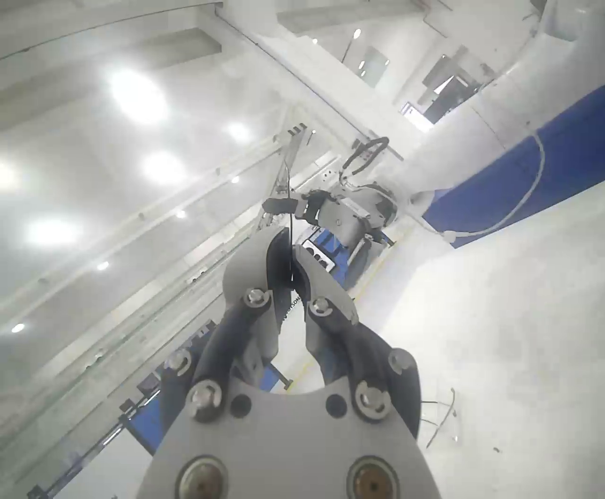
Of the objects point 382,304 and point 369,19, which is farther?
point 369,19

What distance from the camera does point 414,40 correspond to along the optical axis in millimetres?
5381

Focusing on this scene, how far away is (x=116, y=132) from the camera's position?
11.723ft

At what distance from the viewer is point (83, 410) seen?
429.3 centimetres

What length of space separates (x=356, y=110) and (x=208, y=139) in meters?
3.075

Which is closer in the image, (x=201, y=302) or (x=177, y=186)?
(x=177, y=186)

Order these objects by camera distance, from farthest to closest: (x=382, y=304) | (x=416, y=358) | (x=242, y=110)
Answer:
1. (x=242, y=110)
2. (x=382, y=304)
3. (x=416, y=358)

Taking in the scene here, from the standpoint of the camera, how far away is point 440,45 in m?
5.158

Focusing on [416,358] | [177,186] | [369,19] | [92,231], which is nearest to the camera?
[416,358]

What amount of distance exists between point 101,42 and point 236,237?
4.505 meters

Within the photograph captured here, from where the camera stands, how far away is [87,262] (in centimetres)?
372.8

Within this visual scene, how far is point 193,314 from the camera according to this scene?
556.0 centimetres

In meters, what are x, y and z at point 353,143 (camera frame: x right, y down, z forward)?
(1.255, -2.214, 4.708)

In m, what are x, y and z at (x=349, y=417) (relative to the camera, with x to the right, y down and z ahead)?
(0.014, 0.044, 0.057)

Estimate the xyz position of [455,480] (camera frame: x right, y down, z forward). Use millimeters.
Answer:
(192, 276, 240)

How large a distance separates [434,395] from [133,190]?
502.8cm

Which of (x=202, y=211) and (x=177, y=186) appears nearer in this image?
(x=177, y=186)

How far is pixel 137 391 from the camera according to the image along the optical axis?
4.677 metres

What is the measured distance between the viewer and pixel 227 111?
4755 millimetres

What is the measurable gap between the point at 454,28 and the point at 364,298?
6.807 metres

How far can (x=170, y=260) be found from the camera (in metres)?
5.405

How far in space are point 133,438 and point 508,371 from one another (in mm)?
3310

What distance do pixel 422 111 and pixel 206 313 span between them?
7537 millimetres
